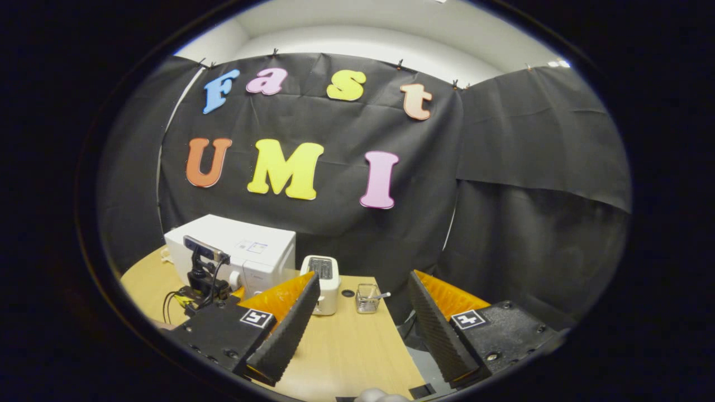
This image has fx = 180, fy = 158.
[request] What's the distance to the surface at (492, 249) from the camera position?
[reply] 58.8 centimeters
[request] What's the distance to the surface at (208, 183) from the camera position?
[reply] 70.7 centimeters
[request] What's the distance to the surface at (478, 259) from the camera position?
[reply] 65.3 centimeters
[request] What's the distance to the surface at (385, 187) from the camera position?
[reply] 87.2 centimeters
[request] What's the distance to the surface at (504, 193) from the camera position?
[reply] 57.0 centimeters
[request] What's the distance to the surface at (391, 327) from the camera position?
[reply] 46.0 centimeters
